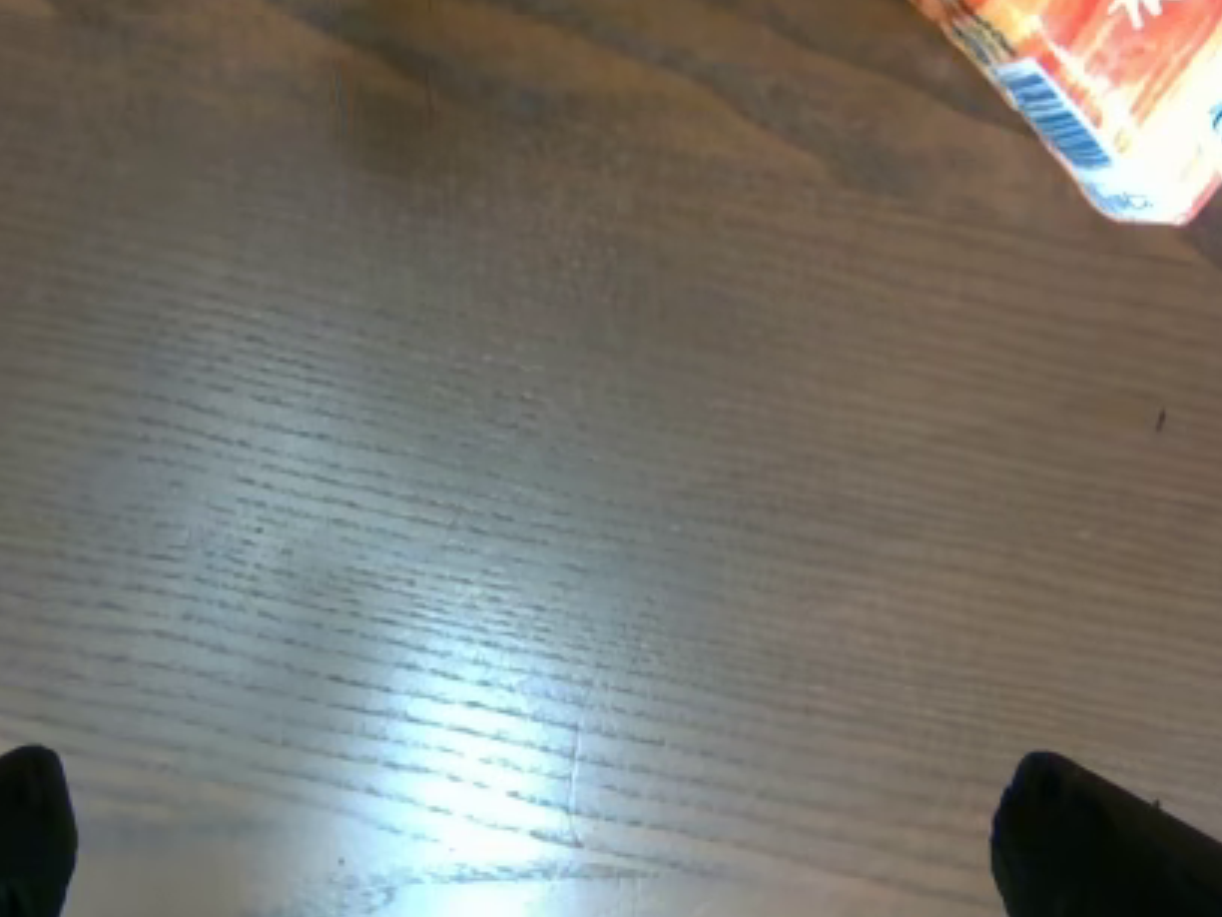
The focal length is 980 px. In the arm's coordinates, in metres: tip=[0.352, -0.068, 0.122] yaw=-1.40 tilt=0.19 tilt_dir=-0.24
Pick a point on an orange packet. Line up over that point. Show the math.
Orange packet: pixel (1157, 34)
Going straight down, the gripper lands at: (480, 443)
Offset right in the picture ≈ 0.123 m
Offset up in the picture ≈ 0.085 m
Picture right, in the arm's axes = (cos(yaw), sin(yaw)) = (cos(-1.40), sin(-1.40)) = (0.170, -0.985)
Picture up, in the arm's axes = (-sin(yaw), cos(yaw)) = (0.985, 0.170)
Move = offset right * picture right + offset up * picture up = 0.123 * (0.170, -0.985) + 0.085 * (0.985, 0.170) = (0.105, -0.107) m
New position = tip + move = (0.352, -0.068) + (0.105, -0.107) = (0.457, -0.175) m
Length of the move = sqrt(0.105^2 + (-0.107)^2) = 0.150 m
Lined up before moving (within 0.02 m)? 0.150 >= 0.02, so no
